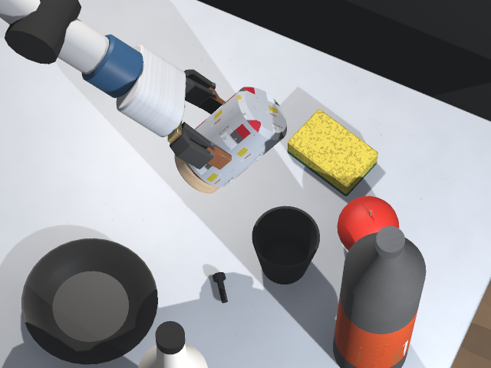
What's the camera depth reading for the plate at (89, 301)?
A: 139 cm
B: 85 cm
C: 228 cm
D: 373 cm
C: 228 cm

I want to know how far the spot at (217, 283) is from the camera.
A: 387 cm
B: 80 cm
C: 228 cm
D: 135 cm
C: 228 cm

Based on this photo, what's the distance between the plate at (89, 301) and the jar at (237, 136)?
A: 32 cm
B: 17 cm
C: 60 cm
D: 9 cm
A: 32 cm

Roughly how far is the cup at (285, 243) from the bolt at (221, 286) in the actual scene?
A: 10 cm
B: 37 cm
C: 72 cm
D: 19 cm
A: 10 cm

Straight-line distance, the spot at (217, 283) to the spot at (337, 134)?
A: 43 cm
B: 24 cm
B: 24 cm

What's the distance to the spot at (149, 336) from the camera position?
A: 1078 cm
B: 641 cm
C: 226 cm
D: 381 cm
C: 226 cm

